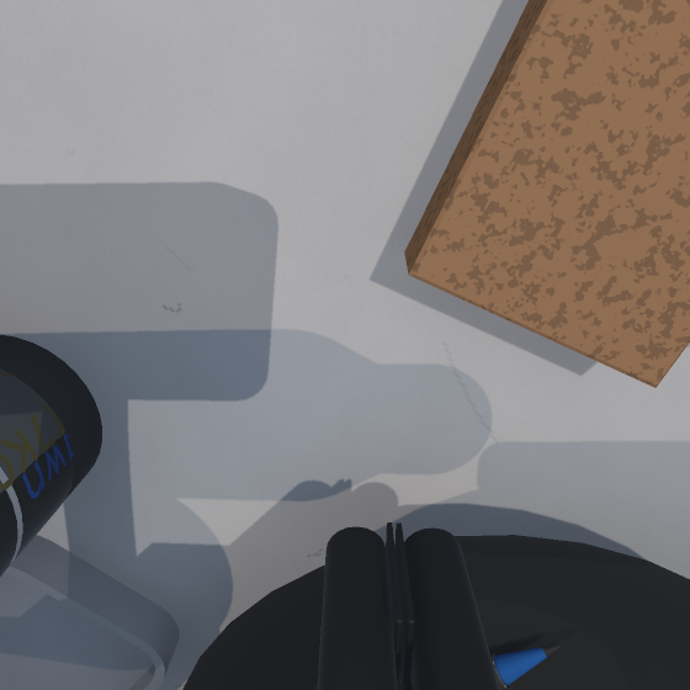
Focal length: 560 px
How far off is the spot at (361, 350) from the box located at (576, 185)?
Just about 6.0 cm.
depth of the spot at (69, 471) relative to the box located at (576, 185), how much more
By about 3.5 cm.
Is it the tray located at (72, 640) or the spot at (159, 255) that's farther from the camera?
The tray located at (72, 640) is the farther one.
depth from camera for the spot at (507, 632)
The camera is 16.1 cm from the spot at (507, 632).
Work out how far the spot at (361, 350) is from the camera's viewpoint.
Depth: 13.7 cm.
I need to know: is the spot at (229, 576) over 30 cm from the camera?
no
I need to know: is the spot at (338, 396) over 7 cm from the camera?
yes
